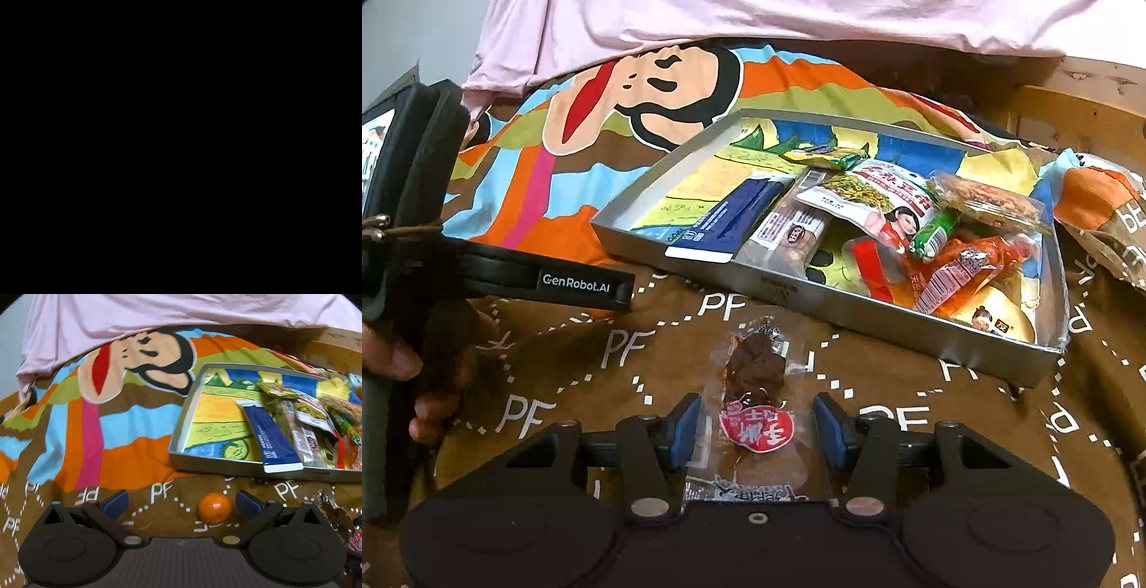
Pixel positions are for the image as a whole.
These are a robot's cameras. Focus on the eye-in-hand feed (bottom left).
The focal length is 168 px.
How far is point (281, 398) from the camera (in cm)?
22.7
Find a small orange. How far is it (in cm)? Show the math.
Location: (214, 508)
Opposite edges: (200, 518), (229, 498)
Apparent span = sqrt((229 - 200)**2 + (518 - 498)**2) = 35 px
True span ~ 3.4 cm
Distance from the camera = focal length * true span / apparent span = 168 * 3.4 / 35 = 16.3 cm
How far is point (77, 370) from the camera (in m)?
0.320
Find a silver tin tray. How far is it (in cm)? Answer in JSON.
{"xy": [205, 464], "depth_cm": 19.3}
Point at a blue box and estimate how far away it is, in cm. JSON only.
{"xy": [269, 434], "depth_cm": 18.8}
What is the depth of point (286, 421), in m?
0.195
